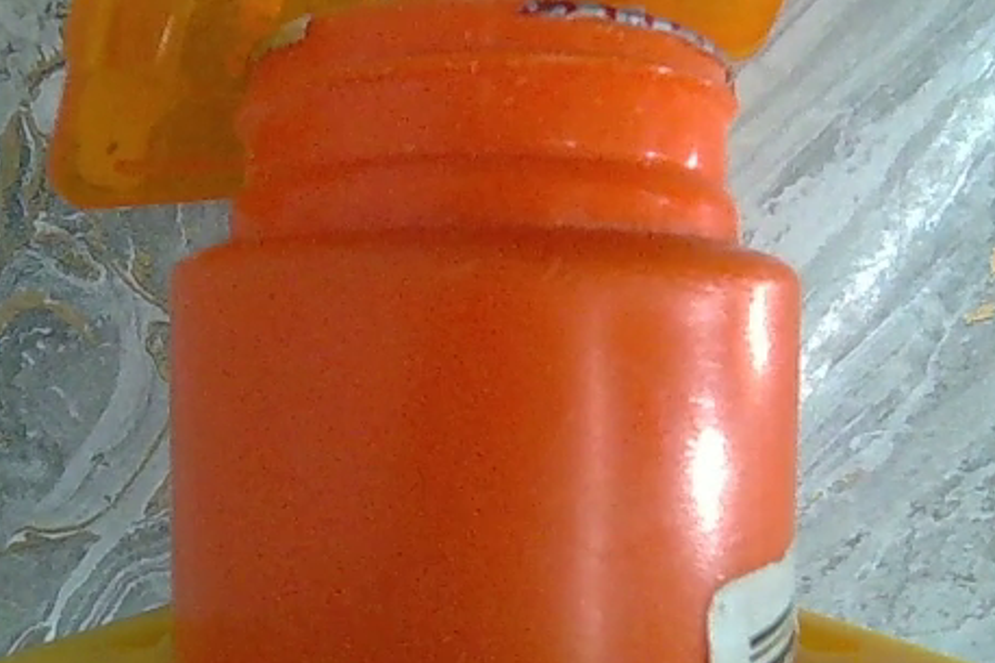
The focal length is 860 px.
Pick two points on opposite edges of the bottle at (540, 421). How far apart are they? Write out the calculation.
Actual span ≈ 4.5 cm
Edges: (174, 421), (796, 421)
Span in the image = 796 - 174 = 622 px
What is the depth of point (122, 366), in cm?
12.9
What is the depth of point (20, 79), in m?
0.116
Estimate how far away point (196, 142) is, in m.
0.074
